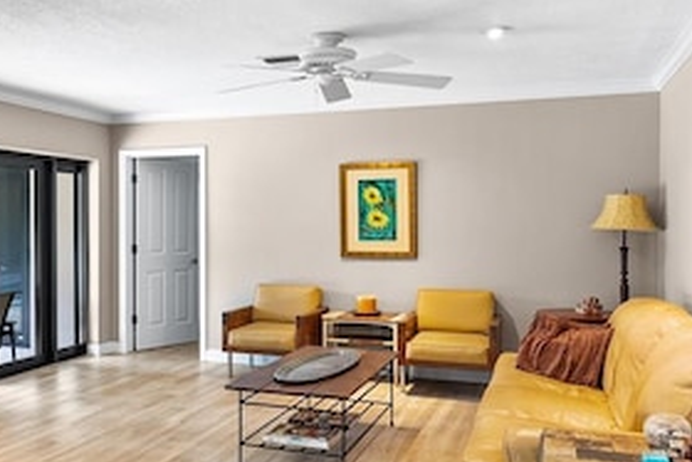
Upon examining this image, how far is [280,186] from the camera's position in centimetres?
697

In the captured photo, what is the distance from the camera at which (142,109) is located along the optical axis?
7.03 meters

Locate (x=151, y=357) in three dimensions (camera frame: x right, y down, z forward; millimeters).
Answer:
(-1950, 1256, 7295)

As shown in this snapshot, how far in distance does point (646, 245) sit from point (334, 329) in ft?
8.33

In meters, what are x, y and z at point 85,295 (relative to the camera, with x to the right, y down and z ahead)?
(-2.60, 0.64, 7.18)

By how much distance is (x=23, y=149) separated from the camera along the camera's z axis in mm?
6205

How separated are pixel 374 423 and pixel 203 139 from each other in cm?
340

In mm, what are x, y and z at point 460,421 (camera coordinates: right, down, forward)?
(753, 1291, 5223)

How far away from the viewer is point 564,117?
6.27 m

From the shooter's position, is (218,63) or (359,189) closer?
(218,63)

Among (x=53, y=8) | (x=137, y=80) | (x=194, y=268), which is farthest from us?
(x=194, y=268)

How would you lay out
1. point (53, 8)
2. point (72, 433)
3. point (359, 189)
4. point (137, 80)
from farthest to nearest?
point (359, 189), point (137, 80), point (72, 433), point (53, 8)

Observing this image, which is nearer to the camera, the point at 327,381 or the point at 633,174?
the point at 327,381

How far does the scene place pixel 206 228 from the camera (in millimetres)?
7161

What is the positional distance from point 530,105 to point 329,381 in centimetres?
327

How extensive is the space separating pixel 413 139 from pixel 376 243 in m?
0.96

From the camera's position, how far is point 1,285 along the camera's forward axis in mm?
6114

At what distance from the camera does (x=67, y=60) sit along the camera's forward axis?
488 cm

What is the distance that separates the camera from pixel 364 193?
6733mm

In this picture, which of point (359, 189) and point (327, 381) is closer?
point (327, 381)

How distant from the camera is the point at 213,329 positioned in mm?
7197

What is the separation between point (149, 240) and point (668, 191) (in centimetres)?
476

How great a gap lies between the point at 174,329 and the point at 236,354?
1298 millimetres
